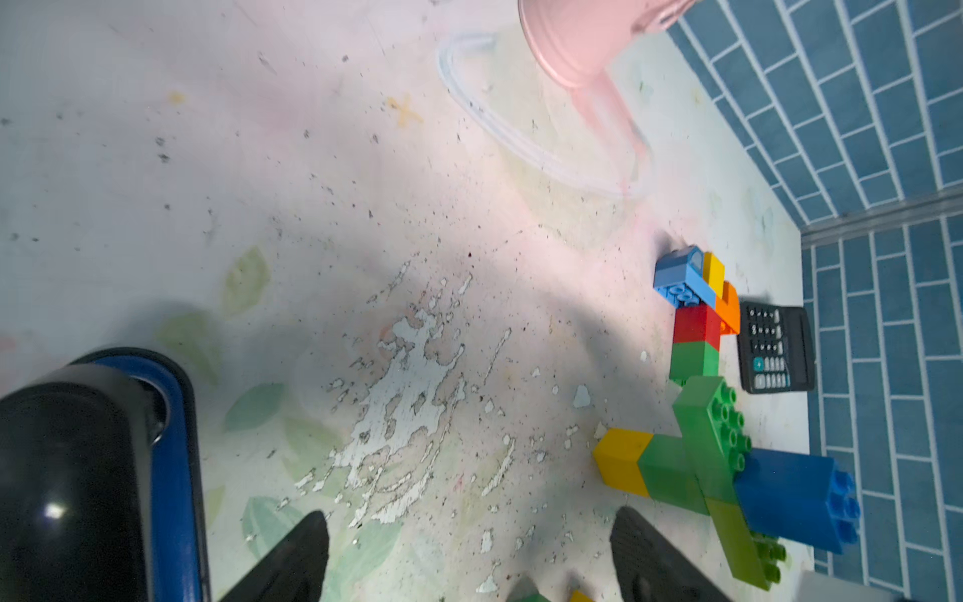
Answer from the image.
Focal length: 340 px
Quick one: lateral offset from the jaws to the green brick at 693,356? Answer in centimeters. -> 22.4 to the right
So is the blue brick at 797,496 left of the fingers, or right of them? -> right
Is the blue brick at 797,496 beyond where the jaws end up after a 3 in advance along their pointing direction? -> No.
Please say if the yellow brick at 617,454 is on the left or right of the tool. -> right
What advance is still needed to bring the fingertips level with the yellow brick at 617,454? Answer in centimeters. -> 12.4
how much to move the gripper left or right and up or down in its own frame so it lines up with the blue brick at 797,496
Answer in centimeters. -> 16.8 to the right, 6.3 down
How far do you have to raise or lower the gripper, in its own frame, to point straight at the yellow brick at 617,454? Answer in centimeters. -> 11.1 down
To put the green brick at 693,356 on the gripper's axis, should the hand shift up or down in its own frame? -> down
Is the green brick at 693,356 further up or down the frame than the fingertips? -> Up.
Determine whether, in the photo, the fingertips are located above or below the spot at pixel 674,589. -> Above.
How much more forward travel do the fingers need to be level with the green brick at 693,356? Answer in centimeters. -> 22.4
